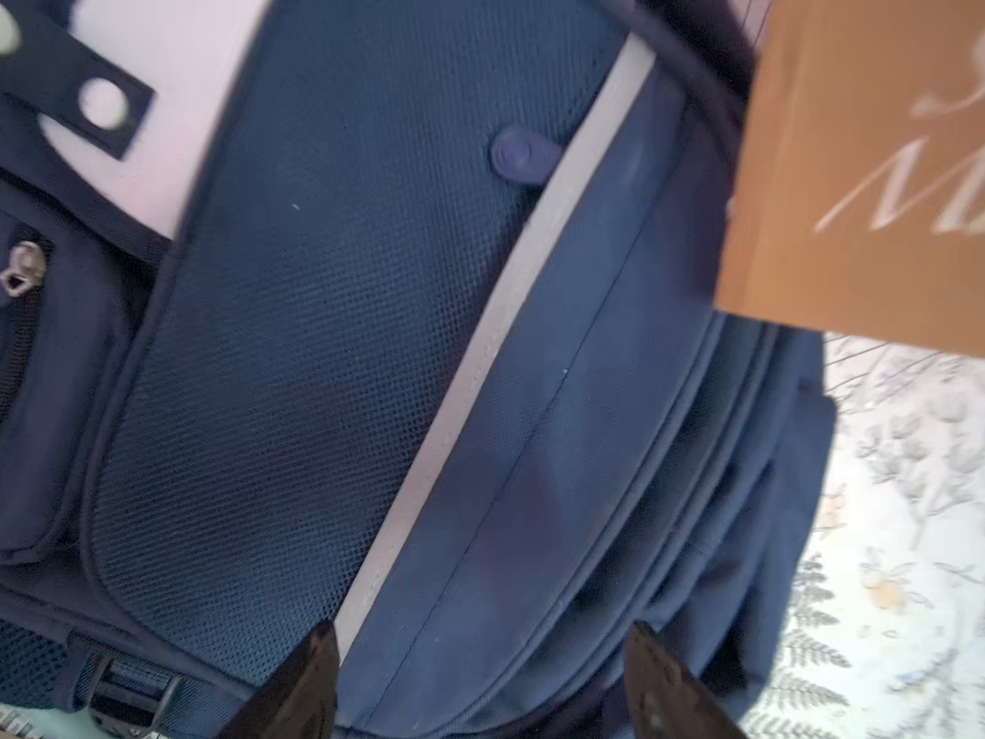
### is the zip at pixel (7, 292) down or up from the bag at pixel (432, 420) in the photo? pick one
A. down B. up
B

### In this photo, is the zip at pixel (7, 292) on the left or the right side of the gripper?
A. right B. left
B

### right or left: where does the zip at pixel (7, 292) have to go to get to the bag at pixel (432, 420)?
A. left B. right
B

